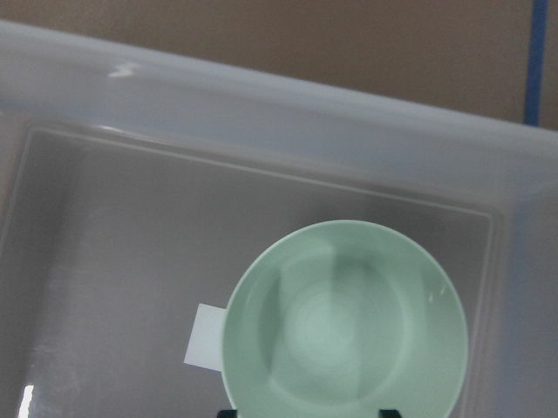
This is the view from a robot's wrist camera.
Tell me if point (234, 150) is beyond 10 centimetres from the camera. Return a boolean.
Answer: True
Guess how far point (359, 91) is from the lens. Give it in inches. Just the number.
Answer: 10.1
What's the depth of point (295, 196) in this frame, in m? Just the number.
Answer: 0.247
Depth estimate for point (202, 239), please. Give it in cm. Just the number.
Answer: 24.2
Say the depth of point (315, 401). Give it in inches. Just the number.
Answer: 9.2
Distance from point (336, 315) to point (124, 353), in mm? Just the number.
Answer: 125
